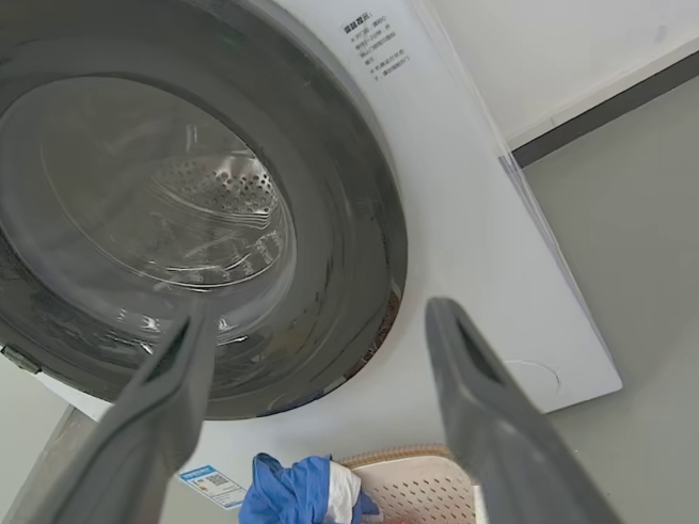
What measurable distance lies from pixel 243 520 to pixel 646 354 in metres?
0.524

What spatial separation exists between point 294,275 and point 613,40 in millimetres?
779

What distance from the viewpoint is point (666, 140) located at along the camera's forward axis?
919mm

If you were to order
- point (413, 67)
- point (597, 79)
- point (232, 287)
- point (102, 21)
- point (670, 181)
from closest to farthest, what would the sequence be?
point (102, 21), point (413, 67), point (232, 287), point (670, 181), point (597, 79)

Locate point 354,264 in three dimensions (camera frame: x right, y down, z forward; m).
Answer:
(0.003, 0.002, 0.454)

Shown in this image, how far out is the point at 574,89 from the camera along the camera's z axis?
0.993 m

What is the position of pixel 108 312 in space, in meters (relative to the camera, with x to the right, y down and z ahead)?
(-0.284, 0.058, 0.596)

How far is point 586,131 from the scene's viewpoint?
1.042 m

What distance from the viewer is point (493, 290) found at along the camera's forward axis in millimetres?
527

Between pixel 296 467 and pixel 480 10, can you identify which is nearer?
pixel 296 467

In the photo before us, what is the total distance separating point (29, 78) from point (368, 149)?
271 millimetres

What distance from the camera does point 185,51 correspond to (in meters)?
0.360

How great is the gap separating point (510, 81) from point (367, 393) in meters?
0.662

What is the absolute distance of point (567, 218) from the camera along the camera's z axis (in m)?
0.921

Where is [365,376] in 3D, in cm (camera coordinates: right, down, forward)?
(1.7, 13.1, 60.6)

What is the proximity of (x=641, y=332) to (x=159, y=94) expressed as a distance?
628 millimetres

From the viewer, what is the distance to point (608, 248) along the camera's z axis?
820 mm

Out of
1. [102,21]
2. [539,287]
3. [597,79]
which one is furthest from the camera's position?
[597,79]

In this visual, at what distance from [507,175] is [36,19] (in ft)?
1.218

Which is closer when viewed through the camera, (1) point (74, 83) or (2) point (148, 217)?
(1) point (74, 83)

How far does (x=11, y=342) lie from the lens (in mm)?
550

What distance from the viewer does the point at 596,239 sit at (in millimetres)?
848

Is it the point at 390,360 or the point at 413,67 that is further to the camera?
the point at 390,360
